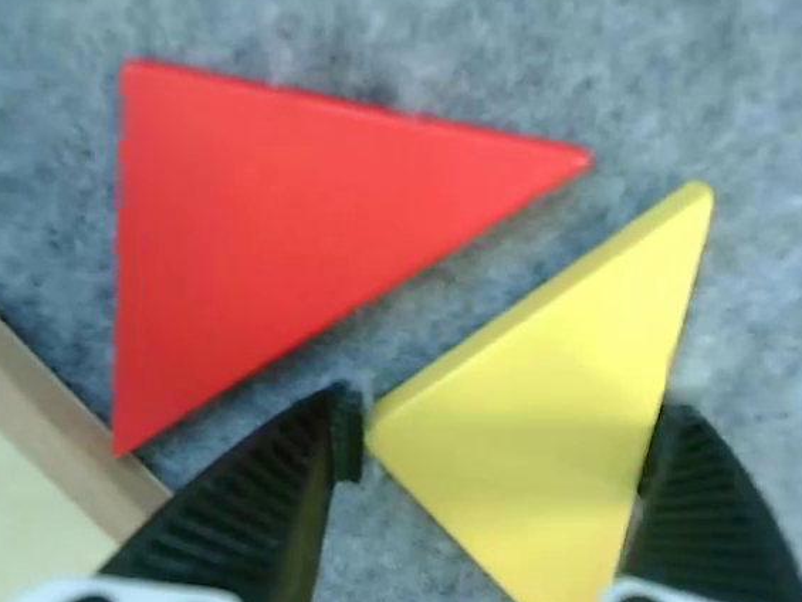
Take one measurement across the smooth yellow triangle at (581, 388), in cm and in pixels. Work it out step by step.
Physical size ≈ 3.6 cm
Opposite edges: (447, 352), (658, 410)
Size in the image = √((658 − 447)² + (410 − 352)²) = 219 px
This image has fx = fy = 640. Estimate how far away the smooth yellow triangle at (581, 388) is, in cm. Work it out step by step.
Depth = focal length × physical size ÷ size in the image = 640 × 3.6 ÷ 219 = 10.5 cm
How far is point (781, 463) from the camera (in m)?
0.12
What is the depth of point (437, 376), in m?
0.11
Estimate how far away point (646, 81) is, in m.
0.09
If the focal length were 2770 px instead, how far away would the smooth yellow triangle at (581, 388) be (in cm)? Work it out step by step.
Depth = focal length × physical size ÷ size in the image = 2770 × 3.6 ÷ 219 = 45.5 cm
